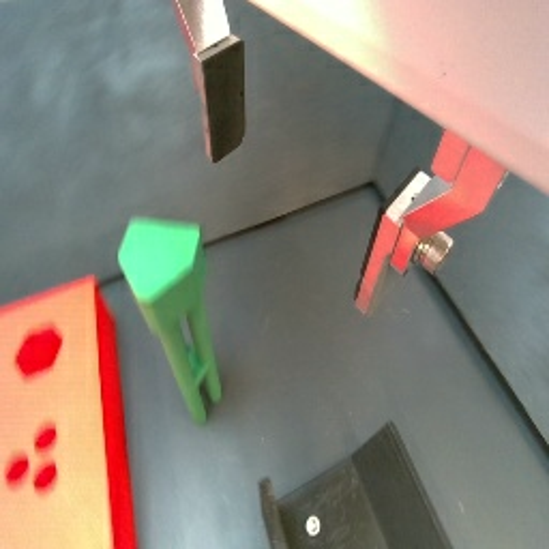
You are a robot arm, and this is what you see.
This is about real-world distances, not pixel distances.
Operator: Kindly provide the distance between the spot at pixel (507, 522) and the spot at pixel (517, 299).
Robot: 5.4 inches.
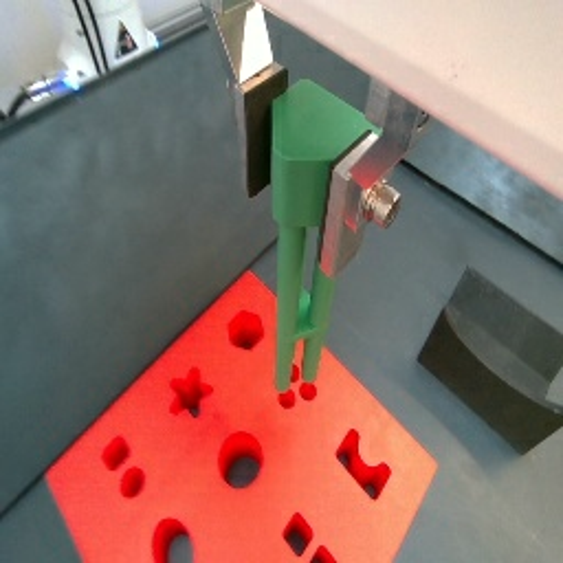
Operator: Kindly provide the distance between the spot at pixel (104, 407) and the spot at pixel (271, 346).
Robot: 7.1 inches.
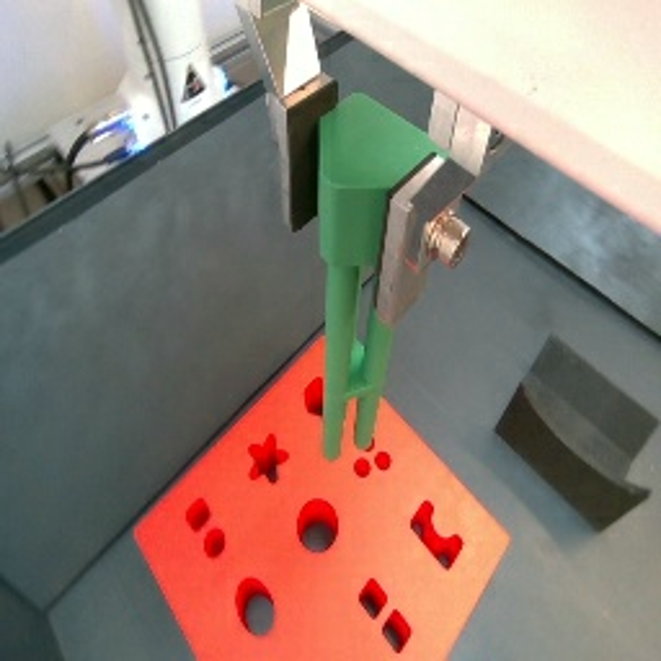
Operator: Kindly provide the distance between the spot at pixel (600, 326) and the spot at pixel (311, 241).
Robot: 14.9 inches.
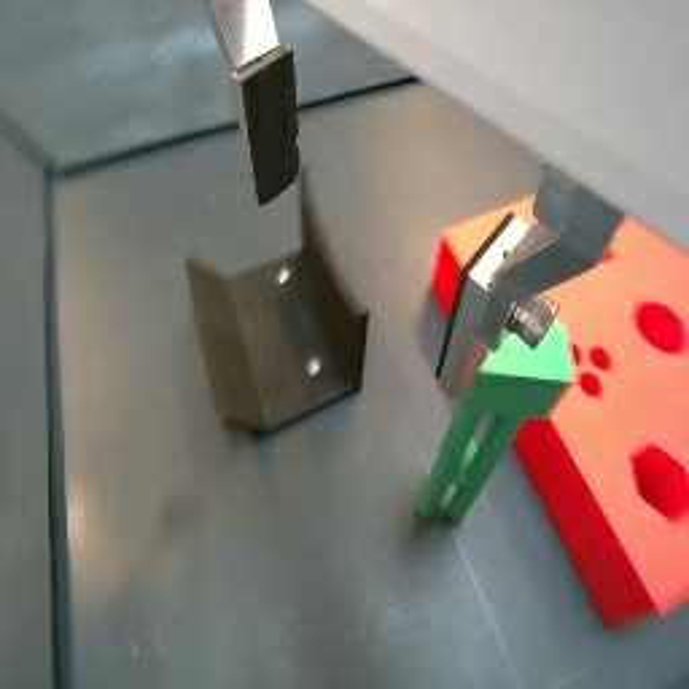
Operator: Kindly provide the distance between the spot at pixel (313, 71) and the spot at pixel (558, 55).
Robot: 18.9 inches.
